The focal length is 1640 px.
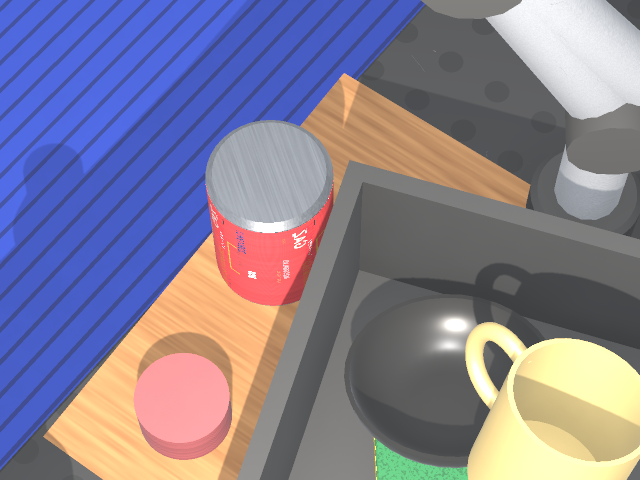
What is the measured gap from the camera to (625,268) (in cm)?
92.0

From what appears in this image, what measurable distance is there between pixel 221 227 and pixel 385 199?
97mm

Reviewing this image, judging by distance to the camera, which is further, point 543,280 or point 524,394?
point 543,280

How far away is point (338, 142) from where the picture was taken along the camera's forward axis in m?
1.076

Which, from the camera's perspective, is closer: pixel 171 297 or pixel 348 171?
pixel 348 171

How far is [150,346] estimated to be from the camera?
1.012m

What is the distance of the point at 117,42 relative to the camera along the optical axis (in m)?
1.920

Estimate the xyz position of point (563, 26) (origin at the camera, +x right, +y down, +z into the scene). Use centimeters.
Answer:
(12.4, -10.9, 83.2)

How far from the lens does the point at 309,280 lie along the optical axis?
899 millimetres

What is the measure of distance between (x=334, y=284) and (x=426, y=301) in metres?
0.073

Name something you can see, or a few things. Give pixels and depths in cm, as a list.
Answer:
- bowl (428, 375): 97.2 cm
- can (268, 208): 93.0 cm

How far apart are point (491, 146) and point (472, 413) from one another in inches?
8.07

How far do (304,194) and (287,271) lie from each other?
0.207 feet

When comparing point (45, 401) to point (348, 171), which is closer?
point (348, 171)

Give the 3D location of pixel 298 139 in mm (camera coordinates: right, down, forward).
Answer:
(-12, -58, 950)

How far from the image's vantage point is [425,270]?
100.2cm

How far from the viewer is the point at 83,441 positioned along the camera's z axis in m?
0.985

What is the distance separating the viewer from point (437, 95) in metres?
1.092
